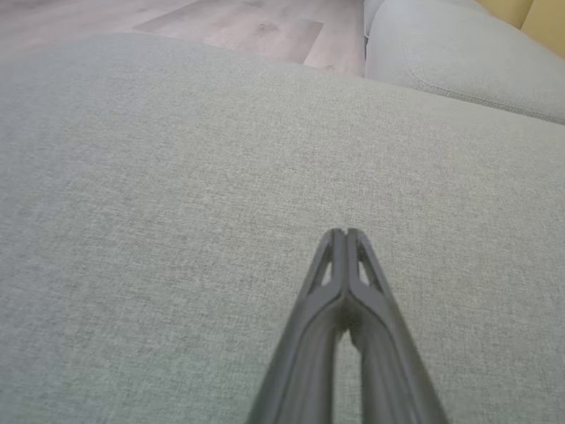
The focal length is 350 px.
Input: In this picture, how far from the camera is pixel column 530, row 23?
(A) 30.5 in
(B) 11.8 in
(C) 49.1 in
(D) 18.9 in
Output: C
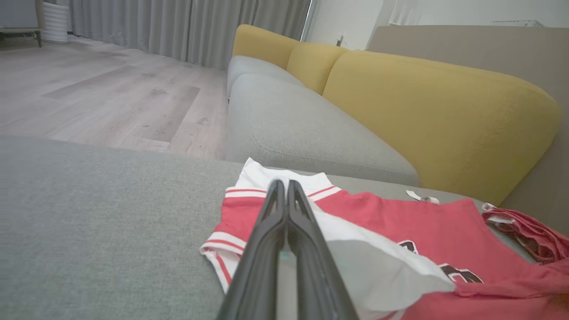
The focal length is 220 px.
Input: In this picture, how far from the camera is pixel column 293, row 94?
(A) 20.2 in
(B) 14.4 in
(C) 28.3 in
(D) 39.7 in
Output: D
